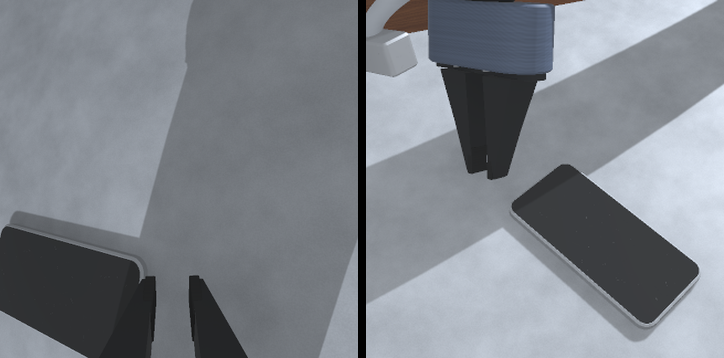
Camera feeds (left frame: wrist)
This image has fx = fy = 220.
fingertips—the phone near (64,286) distance (m)?
roughly 0.097 meters
